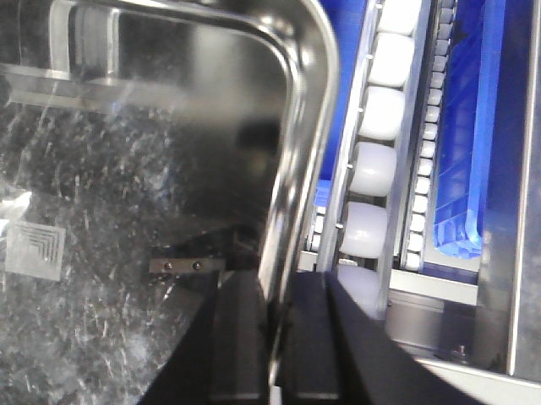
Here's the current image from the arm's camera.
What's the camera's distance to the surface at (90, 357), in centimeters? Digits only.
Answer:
18.2
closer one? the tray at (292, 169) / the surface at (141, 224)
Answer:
tray at (292, 169)
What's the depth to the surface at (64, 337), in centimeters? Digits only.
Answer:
18.4
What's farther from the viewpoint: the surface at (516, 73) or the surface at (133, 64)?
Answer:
surface at (516, 73)
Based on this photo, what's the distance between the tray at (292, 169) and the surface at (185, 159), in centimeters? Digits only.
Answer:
4.8
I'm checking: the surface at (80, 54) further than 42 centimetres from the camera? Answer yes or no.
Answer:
no
